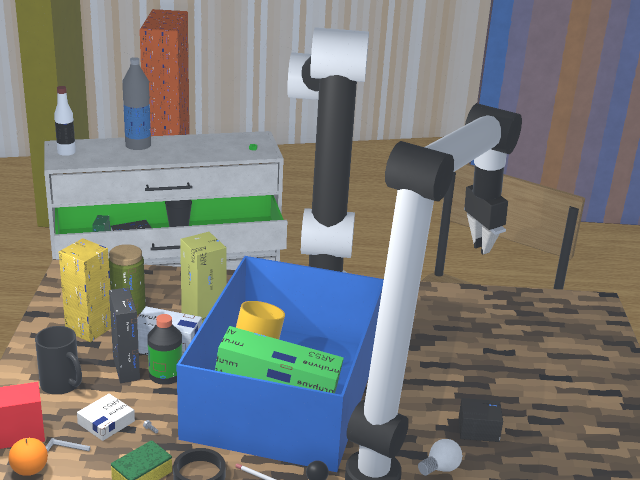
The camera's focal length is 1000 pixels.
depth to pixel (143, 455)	174 cm
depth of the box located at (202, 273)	205 cm
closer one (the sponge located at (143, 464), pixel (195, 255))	the sponge located at (143, 464)
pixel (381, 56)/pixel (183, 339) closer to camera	pixel (183, 339)
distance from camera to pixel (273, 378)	180 cm
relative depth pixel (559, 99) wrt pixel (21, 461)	252 cm
